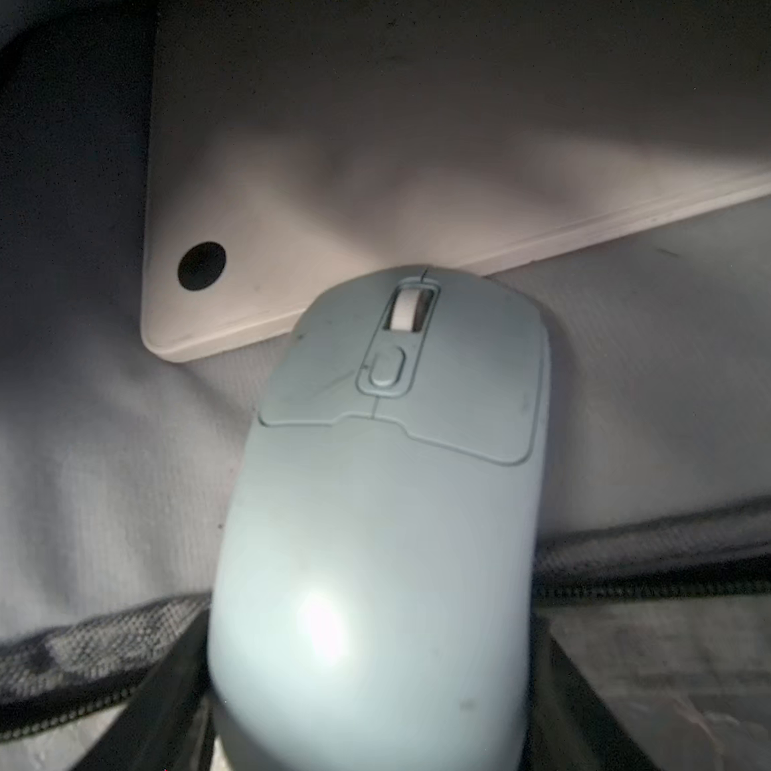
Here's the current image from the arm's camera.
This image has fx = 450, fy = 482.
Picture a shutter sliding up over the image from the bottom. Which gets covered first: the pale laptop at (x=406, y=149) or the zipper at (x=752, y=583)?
the zipper
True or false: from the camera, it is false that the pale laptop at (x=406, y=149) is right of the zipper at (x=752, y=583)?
true
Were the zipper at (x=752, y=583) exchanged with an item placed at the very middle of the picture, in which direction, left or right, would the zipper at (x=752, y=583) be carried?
left
